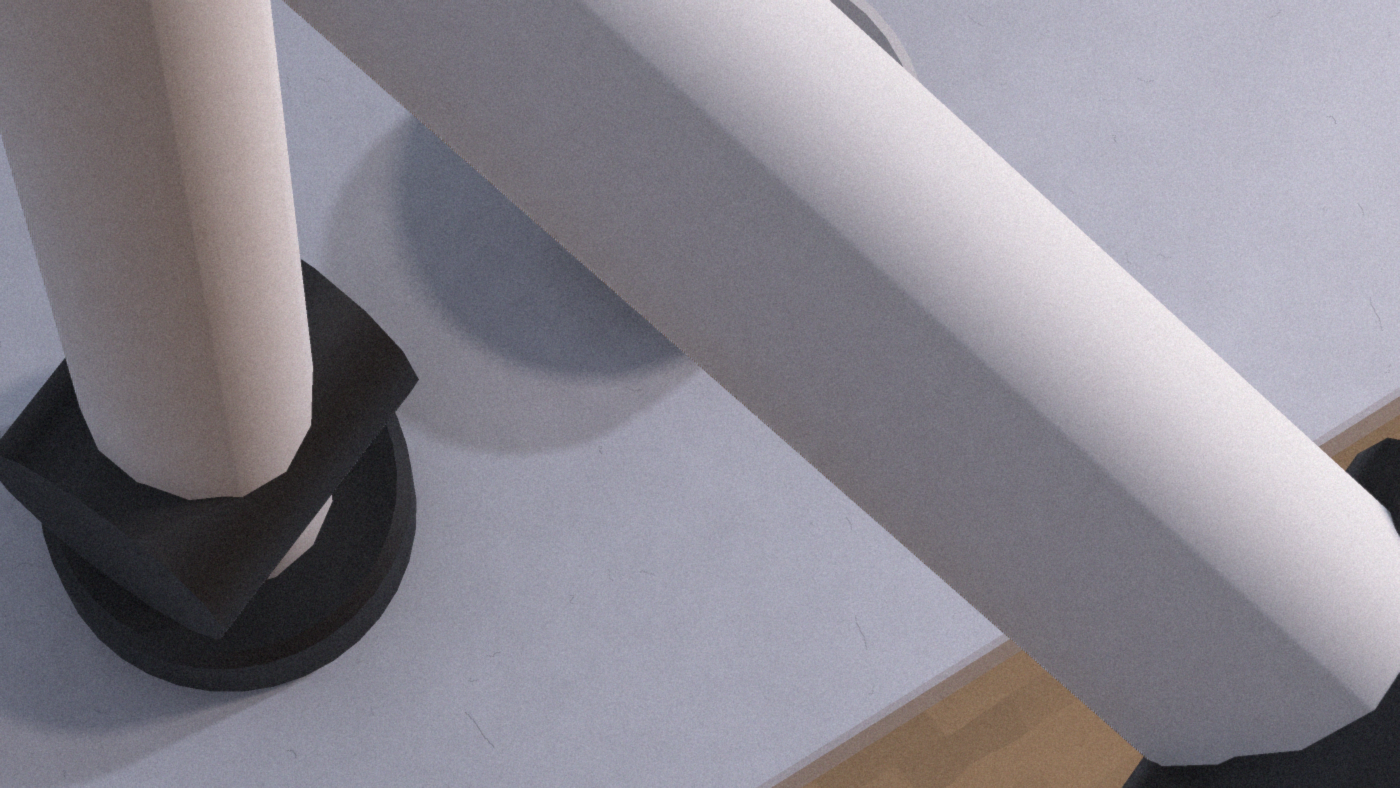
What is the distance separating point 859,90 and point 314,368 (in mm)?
513

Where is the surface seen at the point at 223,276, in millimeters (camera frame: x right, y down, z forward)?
(-111, -27, 1148)

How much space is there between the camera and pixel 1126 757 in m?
2.102

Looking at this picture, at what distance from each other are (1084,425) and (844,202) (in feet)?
0.194

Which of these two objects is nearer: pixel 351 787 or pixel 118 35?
pixel 118 35

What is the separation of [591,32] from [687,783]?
2.091 ft

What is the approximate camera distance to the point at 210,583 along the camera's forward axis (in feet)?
4.373

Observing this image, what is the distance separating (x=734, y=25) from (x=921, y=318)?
0.198 ft

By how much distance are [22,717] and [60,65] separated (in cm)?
48.3

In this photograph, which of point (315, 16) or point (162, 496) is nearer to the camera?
point (315, 16)

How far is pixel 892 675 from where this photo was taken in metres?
1.447

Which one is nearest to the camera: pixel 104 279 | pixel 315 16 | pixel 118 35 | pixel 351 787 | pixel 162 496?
pixel 315 16

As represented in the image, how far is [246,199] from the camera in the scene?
110.9 cm

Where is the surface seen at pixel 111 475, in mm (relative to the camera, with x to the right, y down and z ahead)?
(-159, 22, 1322)

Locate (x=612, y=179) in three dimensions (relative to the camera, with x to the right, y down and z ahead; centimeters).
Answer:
(-1.5, -3.7, 83.5)

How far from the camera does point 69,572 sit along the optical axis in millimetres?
1421

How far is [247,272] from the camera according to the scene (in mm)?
1158

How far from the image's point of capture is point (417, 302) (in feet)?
4.862

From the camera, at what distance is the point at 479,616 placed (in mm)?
1452

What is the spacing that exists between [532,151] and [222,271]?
31.9 centimetres

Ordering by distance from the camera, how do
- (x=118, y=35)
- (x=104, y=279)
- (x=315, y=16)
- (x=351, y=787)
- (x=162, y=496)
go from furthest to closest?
(x=351, y=787) > (x=162, y=496) > (x=104, y=279) > (x=118, y=35) > (x=315, y=16)

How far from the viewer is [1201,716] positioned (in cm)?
87.5
